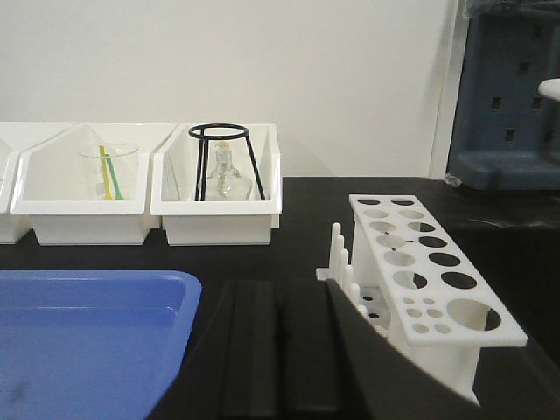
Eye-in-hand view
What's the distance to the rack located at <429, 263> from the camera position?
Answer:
around 31.9 cm
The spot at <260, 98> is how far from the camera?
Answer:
around 75.0 cm
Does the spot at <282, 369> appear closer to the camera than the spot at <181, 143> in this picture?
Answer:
yes
